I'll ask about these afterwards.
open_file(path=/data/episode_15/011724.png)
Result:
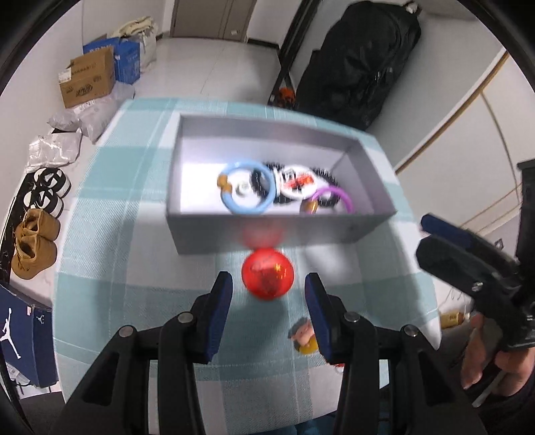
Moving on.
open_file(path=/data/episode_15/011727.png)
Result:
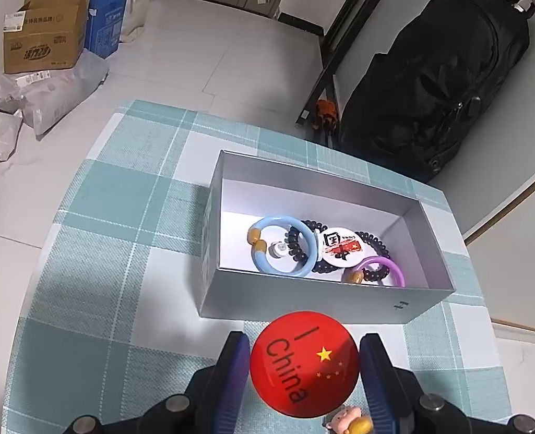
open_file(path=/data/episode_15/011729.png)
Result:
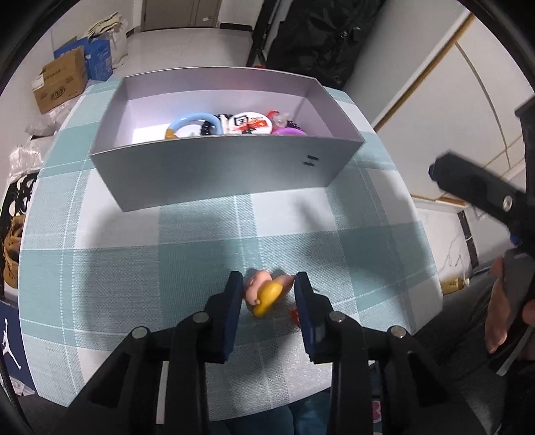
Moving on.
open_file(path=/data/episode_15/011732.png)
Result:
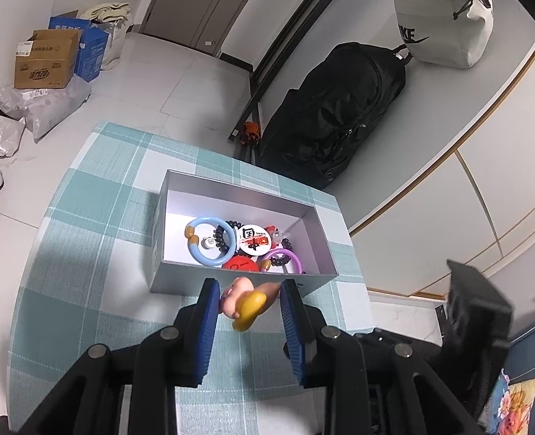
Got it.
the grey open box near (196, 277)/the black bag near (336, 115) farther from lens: The black bag.
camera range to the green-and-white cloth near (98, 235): 192 mm.
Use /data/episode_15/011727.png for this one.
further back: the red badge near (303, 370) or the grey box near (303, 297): The grey box.
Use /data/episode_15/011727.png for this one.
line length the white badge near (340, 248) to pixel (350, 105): 503 mm.
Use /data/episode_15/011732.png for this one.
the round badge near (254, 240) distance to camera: 280 mm.
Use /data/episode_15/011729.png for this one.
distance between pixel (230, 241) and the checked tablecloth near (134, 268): 70 mm.
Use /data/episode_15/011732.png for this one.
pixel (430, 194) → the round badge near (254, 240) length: 435 mm.
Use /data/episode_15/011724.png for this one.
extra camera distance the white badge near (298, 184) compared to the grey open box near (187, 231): 80 mm.
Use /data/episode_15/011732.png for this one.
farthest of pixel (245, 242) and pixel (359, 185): Pixel (359, 185).
